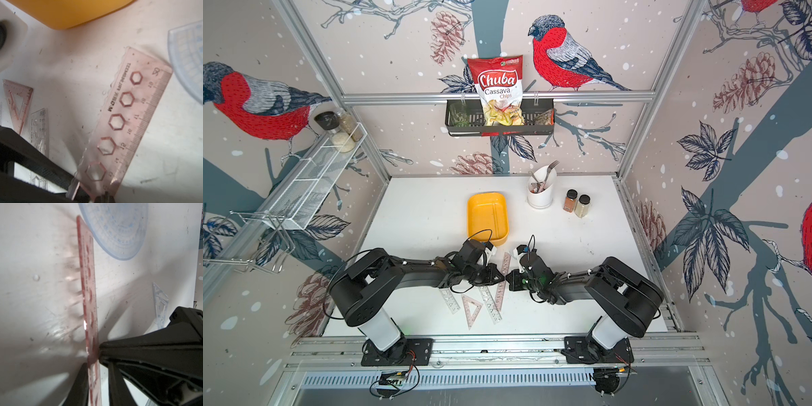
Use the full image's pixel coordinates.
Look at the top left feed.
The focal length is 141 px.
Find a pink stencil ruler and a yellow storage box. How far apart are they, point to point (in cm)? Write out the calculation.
Pink stencil ruler: at (132, 119), depth ~ 9.5 cm
Yellow storage box: at (75, 11), depth ~ 11.2 cm
Offset across the image ~ 9.1 cm
Depth offset = 11.2 - 9.5 = 1.7 cm
Total distance = sqrt(offset across the image**2 + depth offset**2) = sqrt(9.1**2 + 1.7**2) = 9.3 cm
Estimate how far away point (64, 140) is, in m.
0.130
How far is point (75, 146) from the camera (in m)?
0.122
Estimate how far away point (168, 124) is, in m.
0.081
